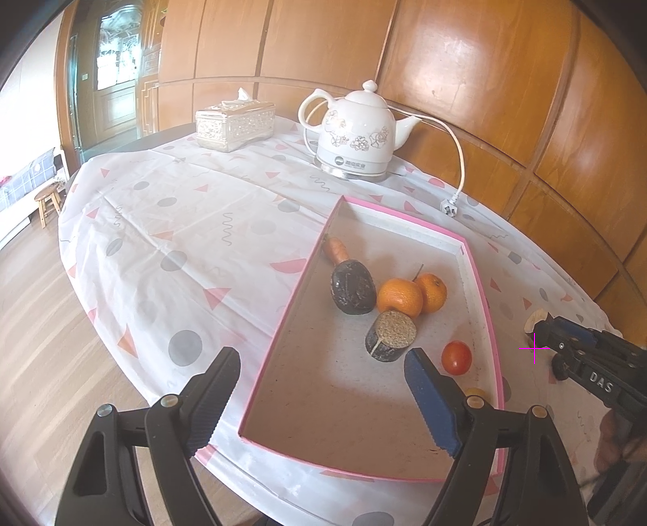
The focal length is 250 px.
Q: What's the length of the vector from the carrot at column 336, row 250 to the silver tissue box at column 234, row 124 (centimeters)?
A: 40.3 cm or so.
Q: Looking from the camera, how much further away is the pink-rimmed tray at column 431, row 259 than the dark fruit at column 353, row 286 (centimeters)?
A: by 9.7 cm
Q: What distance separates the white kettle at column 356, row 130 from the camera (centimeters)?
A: Maybe 36.8 cm.
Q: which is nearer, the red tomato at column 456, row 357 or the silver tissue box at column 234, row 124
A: Going with the red tomato.
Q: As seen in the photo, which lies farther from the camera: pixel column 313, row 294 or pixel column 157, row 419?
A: Pixel column 313, row 294 is further.
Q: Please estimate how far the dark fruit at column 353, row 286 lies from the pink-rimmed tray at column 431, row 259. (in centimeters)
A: 15.4 cm or so.
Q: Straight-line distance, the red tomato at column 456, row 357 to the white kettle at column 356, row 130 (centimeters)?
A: Estimated: 37.9 cm.
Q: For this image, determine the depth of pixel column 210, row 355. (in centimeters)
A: Approximately 16.9 cm.
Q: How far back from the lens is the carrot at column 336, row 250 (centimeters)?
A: Approximately 24.6 cm.
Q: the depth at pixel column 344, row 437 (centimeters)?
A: The depth is 14.3 cm.
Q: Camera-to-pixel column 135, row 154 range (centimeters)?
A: 41.6 cm or so.
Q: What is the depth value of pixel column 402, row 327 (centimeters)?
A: It's roughly 18.3 cm from the lens.
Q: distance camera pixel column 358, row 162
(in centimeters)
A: I'd estimate 40.8 cm.
